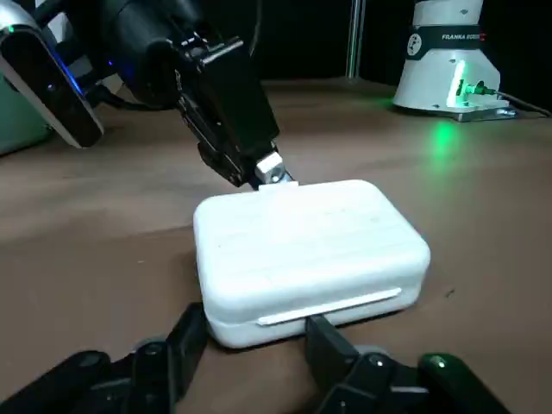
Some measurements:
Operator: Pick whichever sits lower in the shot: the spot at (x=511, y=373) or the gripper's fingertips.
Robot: The spot at (x=511, y=373)
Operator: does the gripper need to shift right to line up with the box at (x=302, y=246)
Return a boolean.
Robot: True
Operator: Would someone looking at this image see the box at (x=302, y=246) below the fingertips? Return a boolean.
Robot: False
